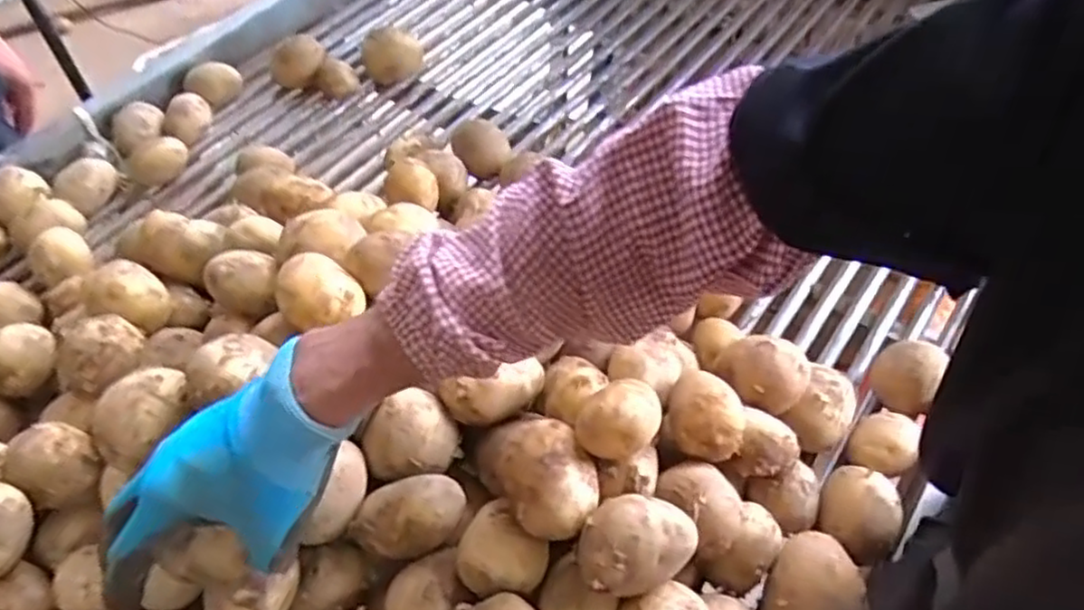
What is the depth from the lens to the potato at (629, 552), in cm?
45.5
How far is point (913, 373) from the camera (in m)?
0.596
